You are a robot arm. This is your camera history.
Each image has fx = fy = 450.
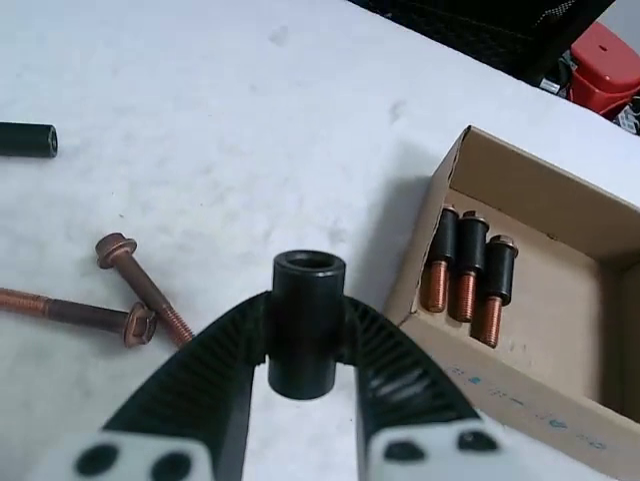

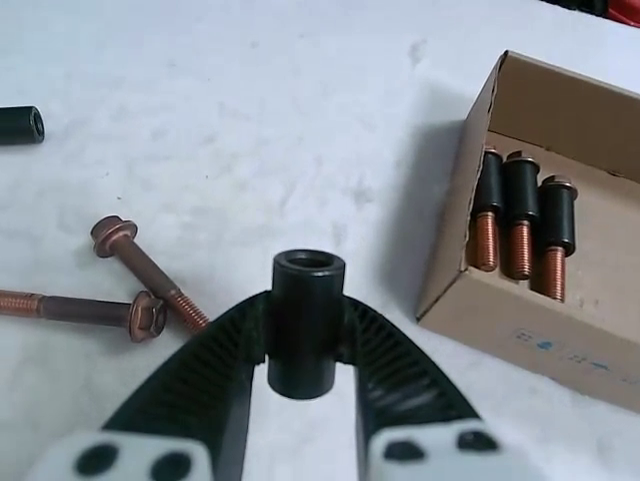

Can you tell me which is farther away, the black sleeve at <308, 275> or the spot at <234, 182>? the spot at <234, 182>
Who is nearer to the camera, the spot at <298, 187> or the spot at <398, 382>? the spot at <398, 382>
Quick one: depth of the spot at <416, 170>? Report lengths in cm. 25.4 centimeters
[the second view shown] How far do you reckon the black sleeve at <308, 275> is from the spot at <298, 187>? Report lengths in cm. 12.7 centimeters
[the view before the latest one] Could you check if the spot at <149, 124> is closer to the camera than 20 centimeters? nope
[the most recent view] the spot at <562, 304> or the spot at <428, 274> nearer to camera the spot at <562, 304>
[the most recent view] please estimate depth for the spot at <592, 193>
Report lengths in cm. 25.8 centimeters
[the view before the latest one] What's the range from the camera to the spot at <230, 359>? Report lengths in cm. 10.2 centimeters
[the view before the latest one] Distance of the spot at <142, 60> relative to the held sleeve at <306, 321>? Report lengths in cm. 27.4 centimeters
